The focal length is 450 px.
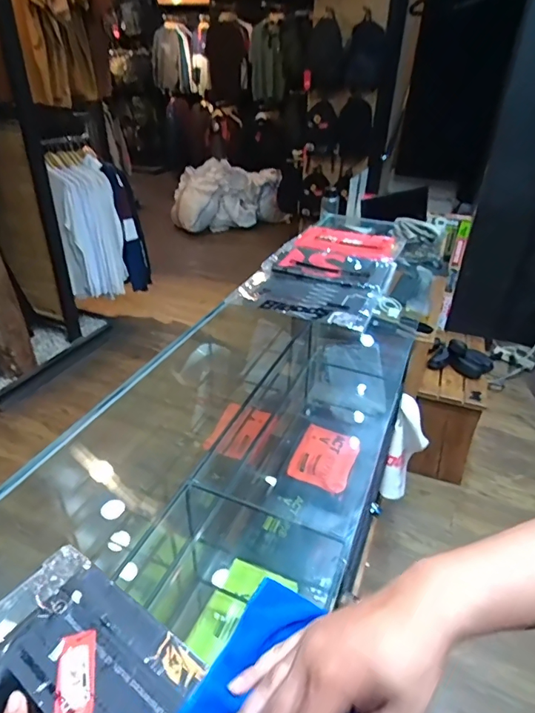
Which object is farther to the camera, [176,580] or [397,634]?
[176,580]

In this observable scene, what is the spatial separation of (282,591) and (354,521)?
1.297 m

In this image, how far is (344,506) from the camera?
1.664 metres

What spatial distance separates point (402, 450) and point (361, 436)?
224 millimetres

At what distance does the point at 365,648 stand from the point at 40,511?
202.5 centimetres

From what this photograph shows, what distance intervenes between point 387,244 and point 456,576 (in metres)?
1.110

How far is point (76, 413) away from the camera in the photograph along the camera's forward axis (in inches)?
102.02

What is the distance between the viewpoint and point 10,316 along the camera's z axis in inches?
101.72

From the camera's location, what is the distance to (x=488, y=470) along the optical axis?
2334 mm

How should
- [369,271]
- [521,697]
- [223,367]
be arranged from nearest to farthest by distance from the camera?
[369,271], [521,697], [223,367]

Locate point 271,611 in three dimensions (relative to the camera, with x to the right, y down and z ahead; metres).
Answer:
(0.004, 0.229, 0.408)

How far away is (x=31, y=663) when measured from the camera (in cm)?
37.4

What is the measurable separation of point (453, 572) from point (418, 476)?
6.718 ft

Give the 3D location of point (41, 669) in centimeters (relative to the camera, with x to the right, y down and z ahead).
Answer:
(-18.5, 25.6, 37.1)

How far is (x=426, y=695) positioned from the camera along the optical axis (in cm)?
31.6

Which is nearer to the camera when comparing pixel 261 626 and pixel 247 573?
pixel 261 626

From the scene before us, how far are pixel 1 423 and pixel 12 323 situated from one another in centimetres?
56.8

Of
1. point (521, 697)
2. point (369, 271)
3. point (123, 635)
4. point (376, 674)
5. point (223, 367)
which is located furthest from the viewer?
point (223, 367)

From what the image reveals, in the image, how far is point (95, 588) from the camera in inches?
16.83

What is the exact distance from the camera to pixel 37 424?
2487 millimetres

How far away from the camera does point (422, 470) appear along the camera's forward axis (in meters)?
2.368

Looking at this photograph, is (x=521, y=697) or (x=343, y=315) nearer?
(x=343, y=315)

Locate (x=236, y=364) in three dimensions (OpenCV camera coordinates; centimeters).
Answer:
(-16.9, 4.2, 242.9)
